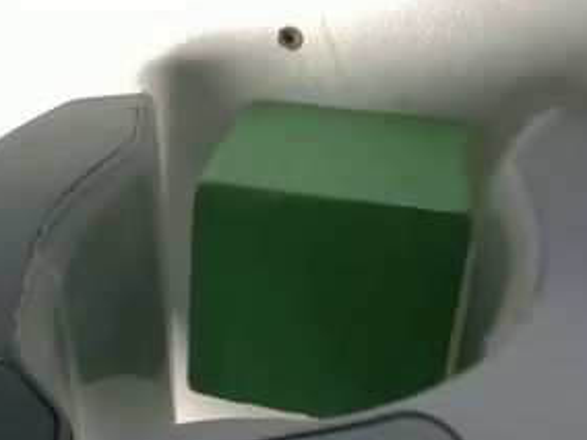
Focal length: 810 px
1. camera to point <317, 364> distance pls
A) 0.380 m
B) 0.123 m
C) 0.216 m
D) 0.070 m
B
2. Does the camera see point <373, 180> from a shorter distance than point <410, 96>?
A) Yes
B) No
A
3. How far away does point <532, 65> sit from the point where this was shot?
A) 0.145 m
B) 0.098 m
A
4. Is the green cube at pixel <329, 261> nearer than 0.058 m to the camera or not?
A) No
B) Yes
A
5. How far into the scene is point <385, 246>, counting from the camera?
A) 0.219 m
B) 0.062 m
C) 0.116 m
C
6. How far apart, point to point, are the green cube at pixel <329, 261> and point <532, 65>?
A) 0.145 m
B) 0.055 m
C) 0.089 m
B
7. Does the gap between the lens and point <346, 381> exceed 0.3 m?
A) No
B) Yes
A
